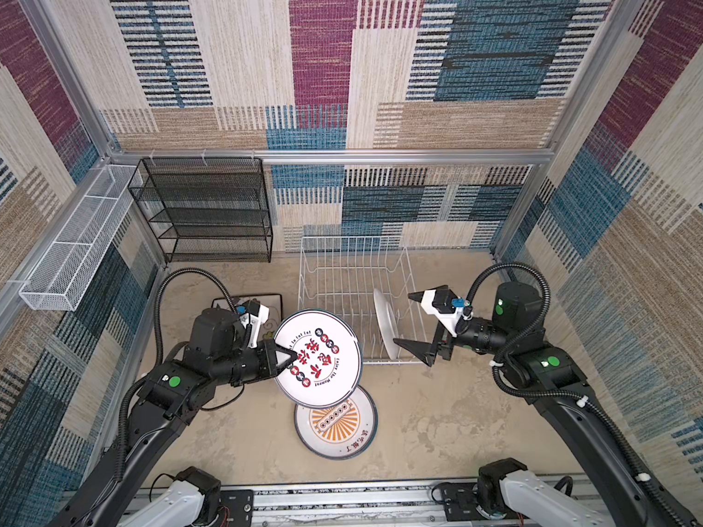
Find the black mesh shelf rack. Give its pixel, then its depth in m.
(199, 210), 1.117 m
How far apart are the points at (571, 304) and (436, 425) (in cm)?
48.2
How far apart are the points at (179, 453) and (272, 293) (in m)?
0.496
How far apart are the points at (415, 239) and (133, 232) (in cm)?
93.1
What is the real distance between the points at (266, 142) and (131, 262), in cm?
55.5
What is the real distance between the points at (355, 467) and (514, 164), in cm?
93.3
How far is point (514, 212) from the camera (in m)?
1.108
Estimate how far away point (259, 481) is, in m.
0.784
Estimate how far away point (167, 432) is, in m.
0.458
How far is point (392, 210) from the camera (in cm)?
114.1
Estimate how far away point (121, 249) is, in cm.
102.1
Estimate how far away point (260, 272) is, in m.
1.181
